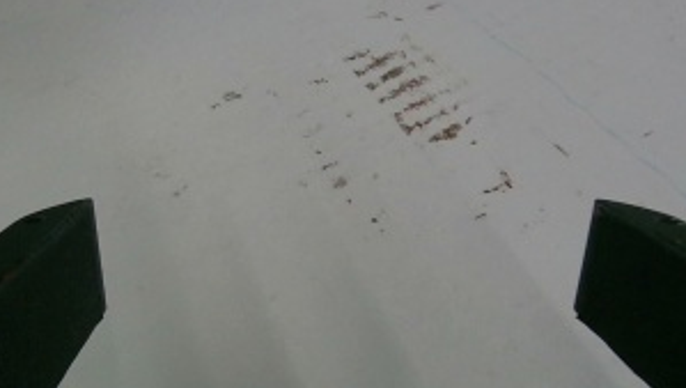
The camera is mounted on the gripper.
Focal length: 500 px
Operator: So how far away from us is the point at (42, 180) in this picture?
Robot: around 21.1 cm
Operator: So how far away from us is the point at (81, 164) in this picture?
Robot: around 21.6 cm
Operator: So how far away from us is the point at (515, 102) in this picture?
Robot: around 24.0 cm
Operator: So how far away from us is the point at (315, 24) in this picture?
Robot: around 27.4 cm
Operator: So how far away from us is the point at (56, 33) in this picture?
Robot: around 27.2 cm
Operator: So how far away from us is the point at (134, 221) in this picture?
Robot: around 19.9 cm
Operator: Kindly provide the distance between the point at (81, 164) and the point at (28, 118).
Robot: around 4.7 cm
Operator: Could you estimate how far the point at (28, 118) is from the camera?
Robot: around 23.3 cm
